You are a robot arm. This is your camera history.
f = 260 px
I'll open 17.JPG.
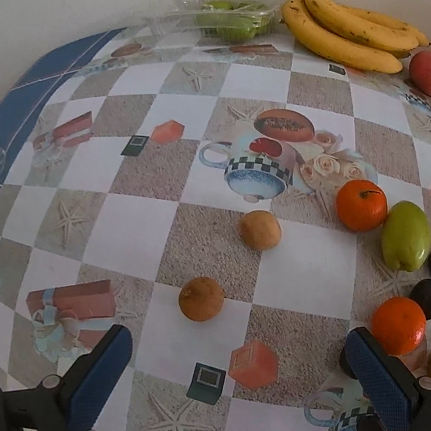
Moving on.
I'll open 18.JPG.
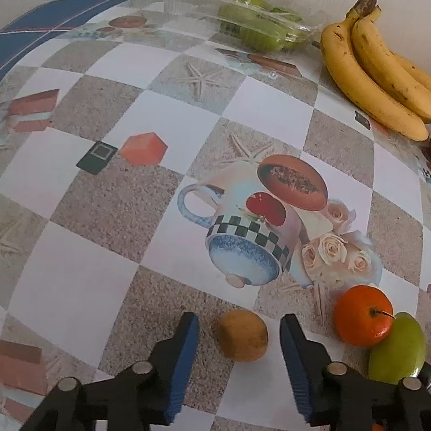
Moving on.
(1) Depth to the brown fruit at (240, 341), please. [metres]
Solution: 0.114
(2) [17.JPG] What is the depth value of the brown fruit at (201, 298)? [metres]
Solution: 0.141
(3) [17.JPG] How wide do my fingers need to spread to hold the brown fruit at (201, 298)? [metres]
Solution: 0.027
